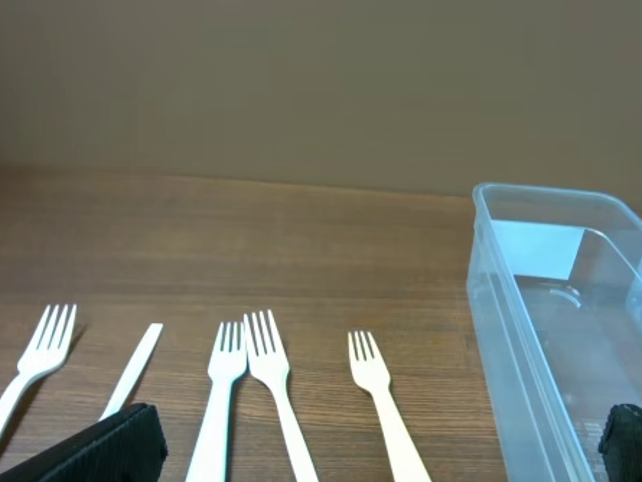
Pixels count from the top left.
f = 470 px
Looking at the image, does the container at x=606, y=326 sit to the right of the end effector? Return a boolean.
true
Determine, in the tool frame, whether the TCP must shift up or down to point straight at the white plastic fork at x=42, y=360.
down
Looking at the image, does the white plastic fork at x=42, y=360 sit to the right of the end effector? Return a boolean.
false
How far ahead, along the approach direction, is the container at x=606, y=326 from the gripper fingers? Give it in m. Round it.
0.27 m
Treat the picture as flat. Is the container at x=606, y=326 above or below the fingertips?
above
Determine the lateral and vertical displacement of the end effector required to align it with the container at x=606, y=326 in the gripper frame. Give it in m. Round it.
right: 0.19 m; down: 0.16 m
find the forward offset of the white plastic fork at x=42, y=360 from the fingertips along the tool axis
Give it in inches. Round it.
7 in
